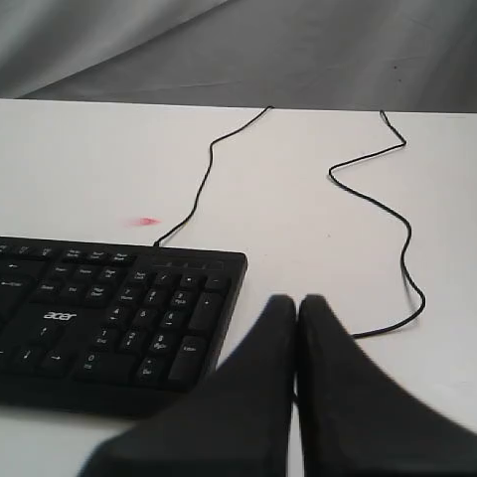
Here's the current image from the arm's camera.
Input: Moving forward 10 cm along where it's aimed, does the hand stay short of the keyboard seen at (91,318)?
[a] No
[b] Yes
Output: b
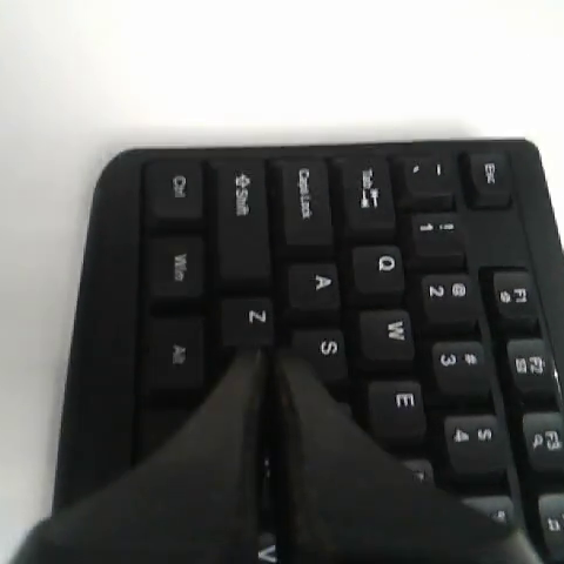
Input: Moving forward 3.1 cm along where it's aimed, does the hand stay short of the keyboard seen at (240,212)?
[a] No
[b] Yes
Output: b
